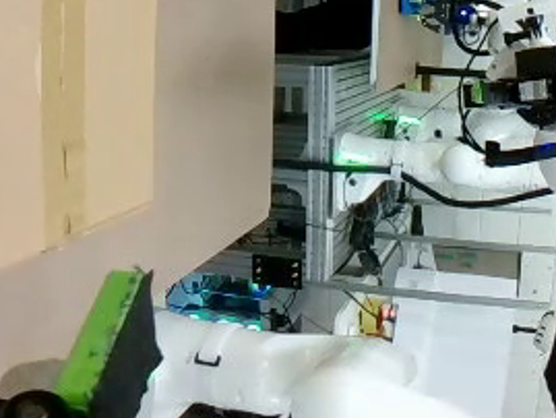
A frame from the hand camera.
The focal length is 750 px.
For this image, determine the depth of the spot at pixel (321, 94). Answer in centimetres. Approximately 186.5 centimetres.
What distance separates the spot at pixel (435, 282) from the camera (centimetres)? 227.7 centimetres.
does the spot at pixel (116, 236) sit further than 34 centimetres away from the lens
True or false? True
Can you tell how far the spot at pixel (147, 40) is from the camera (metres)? It's roughly 0.577 metres from the lens.
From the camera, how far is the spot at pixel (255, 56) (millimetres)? 1027 millimetres.
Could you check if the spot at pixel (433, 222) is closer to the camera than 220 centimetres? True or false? False
